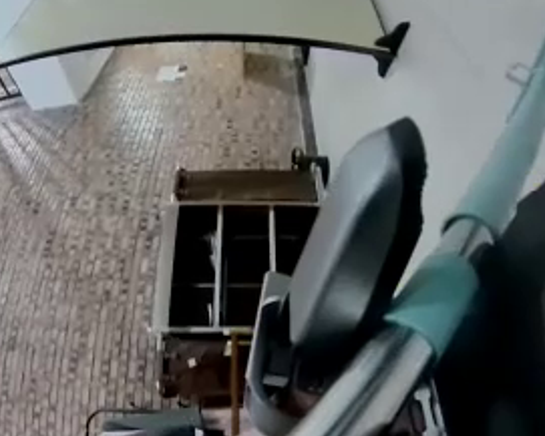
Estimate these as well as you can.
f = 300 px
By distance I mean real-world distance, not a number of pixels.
How far are the point at (73, 207) and the point at (340, 129) from each other?
=> 2.1 m
If I'm looking through this camera, how far away is the point at (21, 185)?
=> 2.3 m
What distance separates the point at (153, 171) from the camera?
=> 2.4 m
Can you estimate how far the point at (97, 220) is from the point at (67, 207)?
=> 0.3 m
Estimate the camera's range to the point at (169, 340).
=> 1.3 m
How far does the camera sit from the point at (73, 207)?
=> 2.2 m
What's the depth to the point at (340, 129)?
=> 2.0 m
